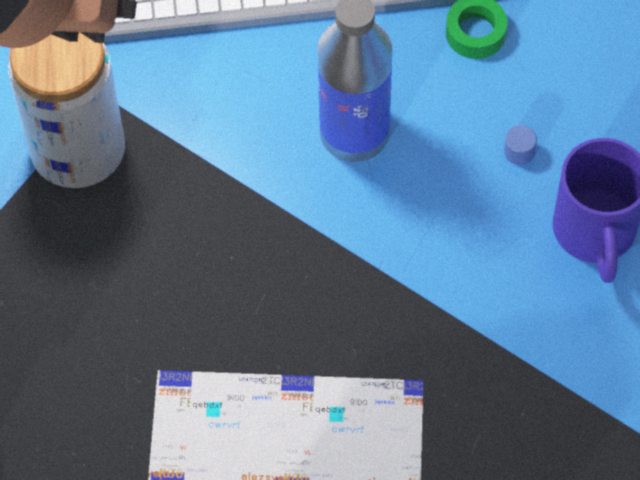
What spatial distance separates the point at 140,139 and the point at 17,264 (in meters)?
0.150

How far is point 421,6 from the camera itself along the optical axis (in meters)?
1.862

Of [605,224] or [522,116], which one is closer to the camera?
[605,224]

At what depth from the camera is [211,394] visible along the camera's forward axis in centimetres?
170.4

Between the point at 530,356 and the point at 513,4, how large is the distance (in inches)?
13.03

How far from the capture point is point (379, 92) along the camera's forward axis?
1.710m

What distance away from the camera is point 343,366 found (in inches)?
67.47

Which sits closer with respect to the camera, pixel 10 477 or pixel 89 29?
pixel 89 29

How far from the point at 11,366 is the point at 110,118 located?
21.2 centimetres

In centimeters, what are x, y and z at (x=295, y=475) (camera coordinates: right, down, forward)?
(-1.9, 18.2, 167.3)

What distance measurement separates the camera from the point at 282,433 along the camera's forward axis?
168.8 cm

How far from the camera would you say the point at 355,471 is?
5.490ft

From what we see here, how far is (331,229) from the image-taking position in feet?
5.804

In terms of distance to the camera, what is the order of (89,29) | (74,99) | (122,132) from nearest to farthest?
(89,29) → (74,99) → (122,132)

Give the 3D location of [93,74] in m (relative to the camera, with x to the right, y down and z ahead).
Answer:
(-0.174, -0.127, 1.661)

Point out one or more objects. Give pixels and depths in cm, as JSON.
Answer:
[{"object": "bottle", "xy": [354, 83], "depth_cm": 168.4}]

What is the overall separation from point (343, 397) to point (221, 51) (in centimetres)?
33.6

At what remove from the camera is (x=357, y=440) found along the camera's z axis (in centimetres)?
168.5
